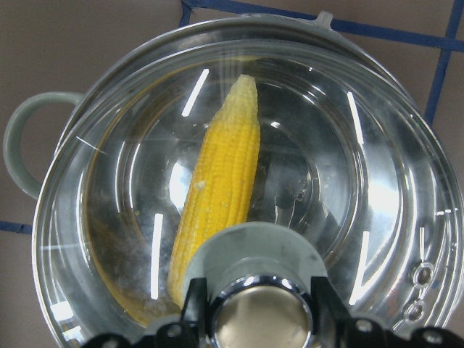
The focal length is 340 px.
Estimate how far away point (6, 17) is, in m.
0.301
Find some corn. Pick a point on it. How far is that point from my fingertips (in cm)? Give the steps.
Where the fingertips would meet: pixel (258, 295), depth ≈ 16.0 cm
Corn: pixel (216, 204), depth ≈ 23.7 cm
Forward = object depth − fingertip depth = 23.7 − 16.0 = 7.7 cm
Right of the fingertips ≈ -2.4 cm
Down from the fingertips ≈ -3.6 cm
Total distance = √(forward² + right² + down²) = √(7.7² + (-2.4)² + (-3.6)²) = 8.8 cm
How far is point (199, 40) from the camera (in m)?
0.183
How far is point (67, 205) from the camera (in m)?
0.201
